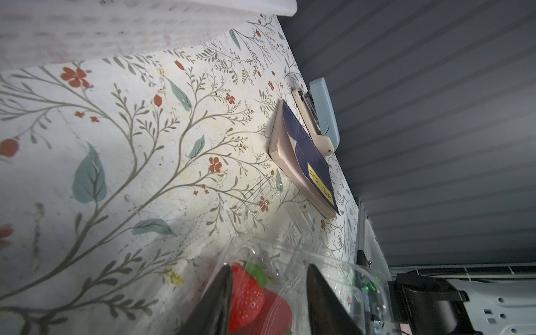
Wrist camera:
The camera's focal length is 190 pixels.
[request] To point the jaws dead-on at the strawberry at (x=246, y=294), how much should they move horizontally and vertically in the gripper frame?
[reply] 14 mm to the left, then 43 mm down
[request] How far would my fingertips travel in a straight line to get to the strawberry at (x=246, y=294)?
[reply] 47 mm
